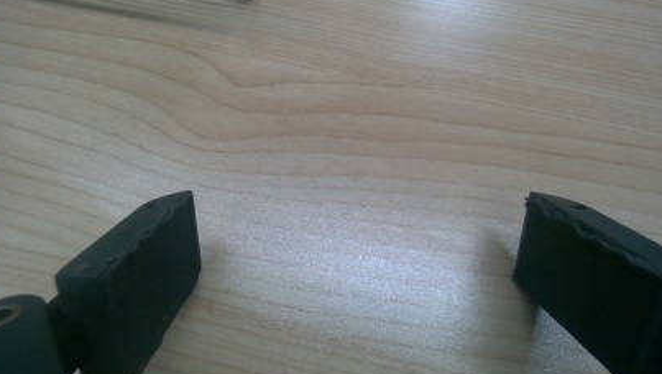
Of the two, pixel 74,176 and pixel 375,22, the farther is pixel 375,22.
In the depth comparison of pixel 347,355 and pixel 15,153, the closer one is pixel 347,355.
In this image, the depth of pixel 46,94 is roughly 12.8 cm.
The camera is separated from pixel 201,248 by 10.3 cm.
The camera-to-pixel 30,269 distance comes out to 9.9 cm.
